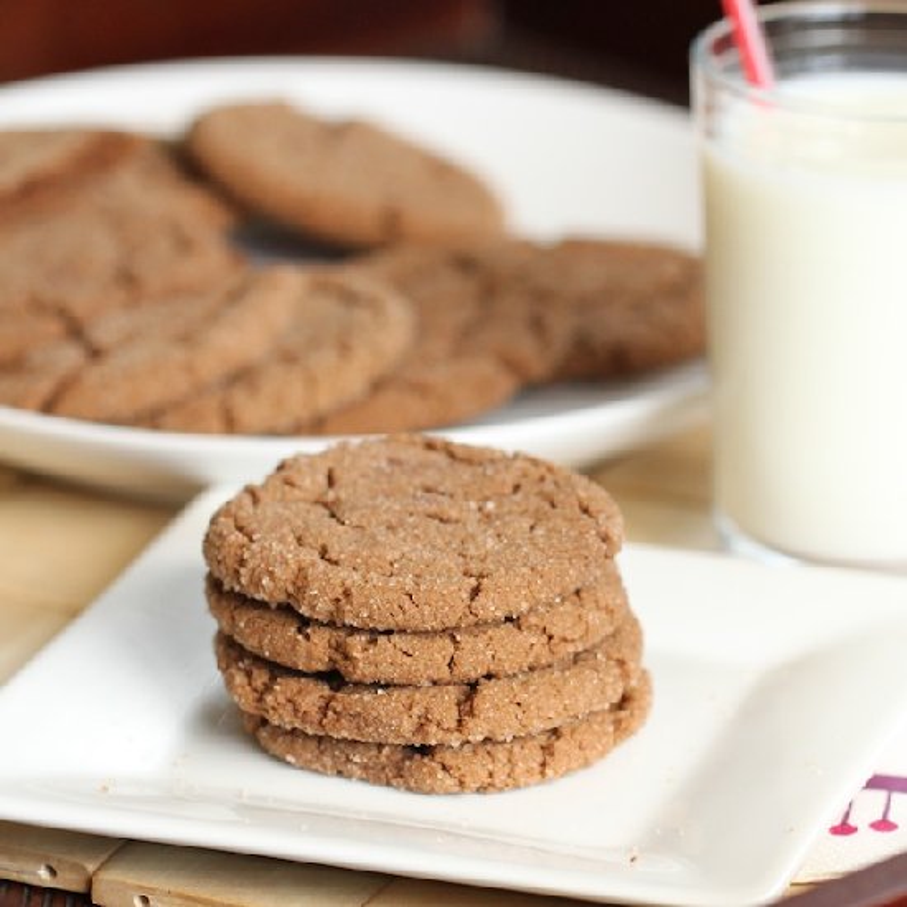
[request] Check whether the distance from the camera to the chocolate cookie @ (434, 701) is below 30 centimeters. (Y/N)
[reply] N
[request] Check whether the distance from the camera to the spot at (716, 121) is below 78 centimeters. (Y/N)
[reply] Y
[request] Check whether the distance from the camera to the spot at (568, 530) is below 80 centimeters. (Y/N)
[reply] Y
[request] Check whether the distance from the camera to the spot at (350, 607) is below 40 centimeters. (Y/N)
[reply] N
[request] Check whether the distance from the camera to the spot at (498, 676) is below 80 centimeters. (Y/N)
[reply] Y
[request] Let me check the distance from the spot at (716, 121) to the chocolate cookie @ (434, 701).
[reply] 159 millimeters
